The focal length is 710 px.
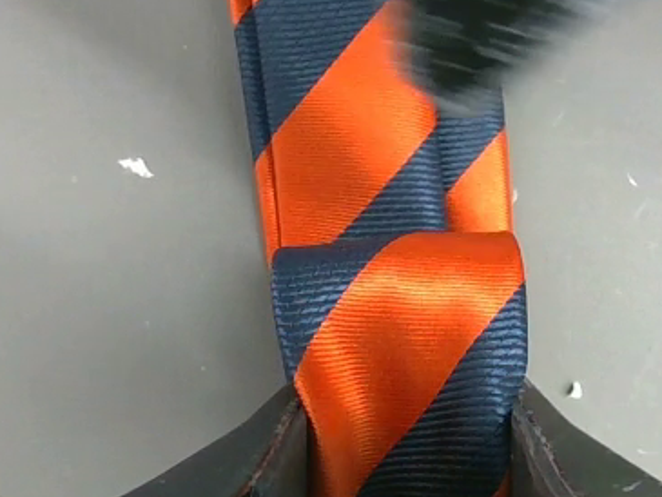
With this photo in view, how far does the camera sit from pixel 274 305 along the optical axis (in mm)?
124

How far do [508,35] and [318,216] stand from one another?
0.218 ft

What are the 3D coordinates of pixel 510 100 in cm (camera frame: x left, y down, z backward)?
(-3.9, -3.2, -15.3)

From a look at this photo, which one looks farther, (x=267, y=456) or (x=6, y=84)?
(x=6, y=84)

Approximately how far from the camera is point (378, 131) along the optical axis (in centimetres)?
14.0

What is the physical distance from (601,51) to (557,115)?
1.7 centimetres

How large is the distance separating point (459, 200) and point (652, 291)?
5.0 cm

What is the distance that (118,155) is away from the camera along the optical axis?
0.513ft

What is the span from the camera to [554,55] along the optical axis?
153mm

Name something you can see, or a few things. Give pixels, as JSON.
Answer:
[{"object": "striped tie", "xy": [398, 383]}]

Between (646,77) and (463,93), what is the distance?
0.08 m

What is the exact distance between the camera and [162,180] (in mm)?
156

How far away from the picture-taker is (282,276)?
0.12 m

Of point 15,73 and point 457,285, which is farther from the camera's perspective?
point 15,73

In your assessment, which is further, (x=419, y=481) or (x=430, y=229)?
(x=430, y=229)

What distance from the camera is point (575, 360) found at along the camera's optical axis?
0.15 meters

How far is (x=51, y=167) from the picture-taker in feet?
0.52

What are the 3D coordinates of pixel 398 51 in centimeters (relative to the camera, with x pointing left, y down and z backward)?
(-1.3, -3.8, -14.0)
